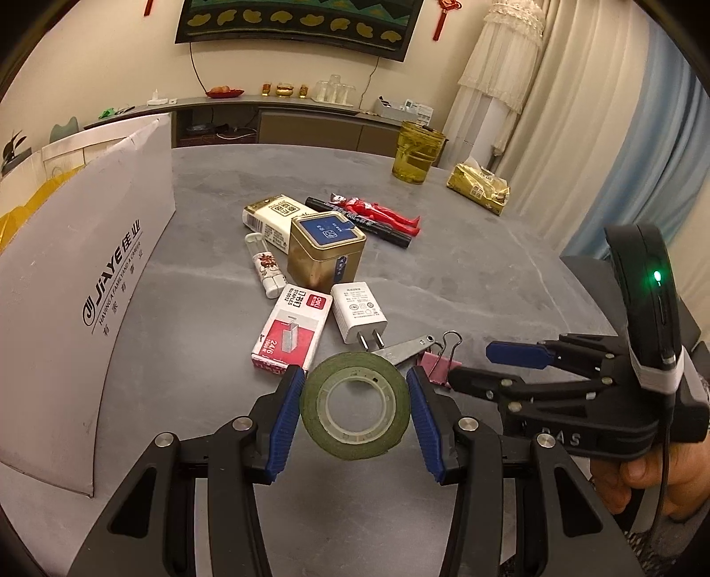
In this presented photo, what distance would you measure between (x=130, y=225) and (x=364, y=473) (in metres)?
0.24

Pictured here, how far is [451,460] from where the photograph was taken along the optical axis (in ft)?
0.21

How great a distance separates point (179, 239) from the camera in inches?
9.21

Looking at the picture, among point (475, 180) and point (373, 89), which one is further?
point (373, 89)

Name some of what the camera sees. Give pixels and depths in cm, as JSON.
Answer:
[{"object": "white-and-gold pack", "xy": [271, 218], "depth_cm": 24.6}, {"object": "green tape roll", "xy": [354, 405], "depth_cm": 16.7}]

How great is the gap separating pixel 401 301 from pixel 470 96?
5.961ft

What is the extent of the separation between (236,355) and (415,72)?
6.800 ft

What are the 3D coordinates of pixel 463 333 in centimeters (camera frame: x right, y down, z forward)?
(9.9, 3.0, 23.4)

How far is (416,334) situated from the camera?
22.1 cm

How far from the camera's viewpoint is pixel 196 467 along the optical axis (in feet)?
0.20

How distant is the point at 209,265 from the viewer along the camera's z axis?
21.9 centimetres

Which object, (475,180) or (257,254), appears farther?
(475,180)

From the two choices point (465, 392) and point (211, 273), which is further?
point (211, 273)

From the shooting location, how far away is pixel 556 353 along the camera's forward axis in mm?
156

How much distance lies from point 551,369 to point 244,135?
1.64 meters

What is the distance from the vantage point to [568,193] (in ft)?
3.83

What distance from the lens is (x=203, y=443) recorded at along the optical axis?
69 millimetres

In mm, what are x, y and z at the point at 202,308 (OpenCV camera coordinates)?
(-118, 6, 188)
